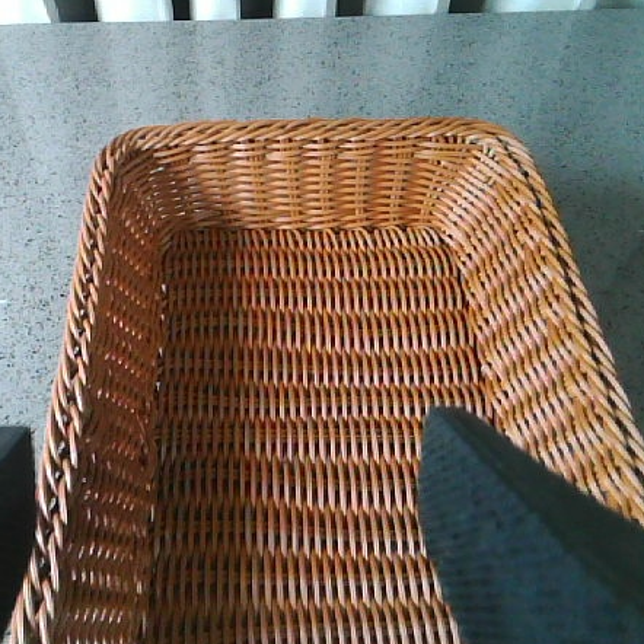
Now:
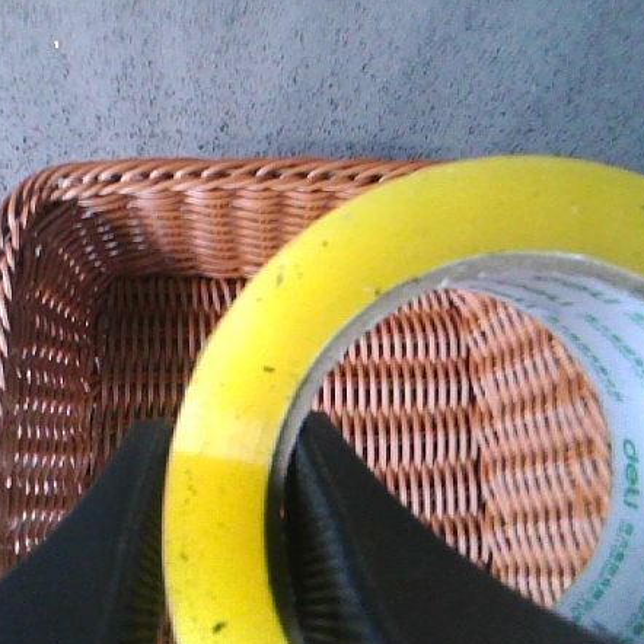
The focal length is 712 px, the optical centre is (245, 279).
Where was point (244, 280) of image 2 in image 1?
[277, 230]
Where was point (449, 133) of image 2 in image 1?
hidden
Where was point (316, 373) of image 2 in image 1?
moved
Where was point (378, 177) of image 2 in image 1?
[373, 132]
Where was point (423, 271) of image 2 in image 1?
moved
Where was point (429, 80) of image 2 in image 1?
[411, 113]
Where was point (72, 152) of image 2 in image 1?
hidden
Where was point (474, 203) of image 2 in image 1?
out of view
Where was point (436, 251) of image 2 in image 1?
out of view
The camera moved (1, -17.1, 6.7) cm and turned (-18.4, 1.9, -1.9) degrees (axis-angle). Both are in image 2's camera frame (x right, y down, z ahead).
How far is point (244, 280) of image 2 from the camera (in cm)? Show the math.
In image 1: (277, 230)
Lens distortion: small
Corrected for the turn = (277, 230) rotated by (18.4, -1.9, 1.9) degrees = (260, -13)
Shift in y = -13 - 280 = -293 px
Pixels from centre = -13 - 279 = -292 px
Depth = (focal length × move down - pixels from centre × move ahead) / shift = (712 × (-17.1) - (-292) × 6.7) / (-293) = (-12175.2 - (-1956.4)) / (-293) = -10218.8 / (-293) = 34.9 cm
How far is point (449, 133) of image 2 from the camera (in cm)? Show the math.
In image 1: hidden, so can't triangulate
Depth ≈ 39.6 cm
